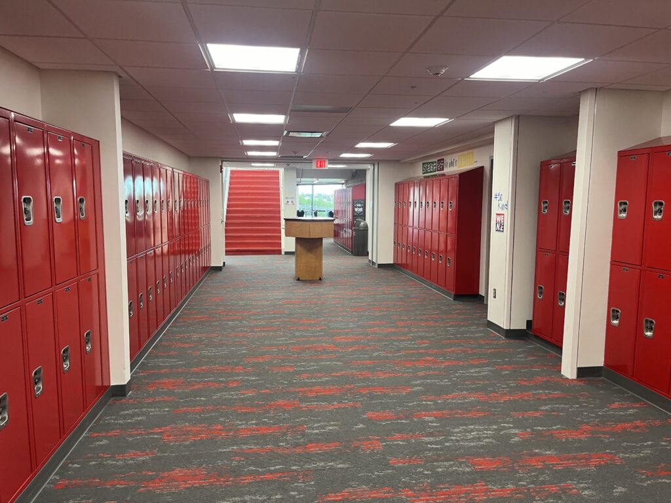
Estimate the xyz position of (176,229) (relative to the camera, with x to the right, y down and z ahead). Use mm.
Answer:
(-2319, -320, 6703)

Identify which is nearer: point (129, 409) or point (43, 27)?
point (43, 27)

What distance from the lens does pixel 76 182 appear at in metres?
3.31

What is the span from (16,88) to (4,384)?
2.22 m

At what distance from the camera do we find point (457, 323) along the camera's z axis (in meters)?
6.54

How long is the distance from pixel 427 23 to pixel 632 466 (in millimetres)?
3049

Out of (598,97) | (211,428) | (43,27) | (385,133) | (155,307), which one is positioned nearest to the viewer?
(43,27)

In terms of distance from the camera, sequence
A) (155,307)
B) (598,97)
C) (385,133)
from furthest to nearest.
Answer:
(385,133)
(155,307)
(598,97)

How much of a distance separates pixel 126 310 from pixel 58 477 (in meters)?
1.53

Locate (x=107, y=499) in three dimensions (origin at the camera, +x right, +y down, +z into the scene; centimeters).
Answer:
(-128, 139, 258)

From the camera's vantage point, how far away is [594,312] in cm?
448

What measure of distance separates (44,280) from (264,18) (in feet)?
6.66

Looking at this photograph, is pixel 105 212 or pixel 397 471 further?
pixel 105 212

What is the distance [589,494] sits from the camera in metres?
2.66

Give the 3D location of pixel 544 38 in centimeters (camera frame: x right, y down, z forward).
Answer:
(133, -136, 292)

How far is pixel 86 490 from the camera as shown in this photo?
2.66 m

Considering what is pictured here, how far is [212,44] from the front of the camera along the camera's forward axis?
3045 mm

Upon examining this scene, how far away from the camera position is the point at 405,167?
38.9 feet

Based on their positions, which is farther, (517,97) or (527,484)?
(517,97)

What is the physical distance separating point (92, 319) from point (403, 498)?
264cm

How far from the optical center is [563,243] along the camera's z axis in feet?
16.8

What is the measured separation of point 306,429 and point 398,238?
28.4ft

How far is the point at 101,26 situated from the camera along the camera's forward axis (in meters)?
2.73
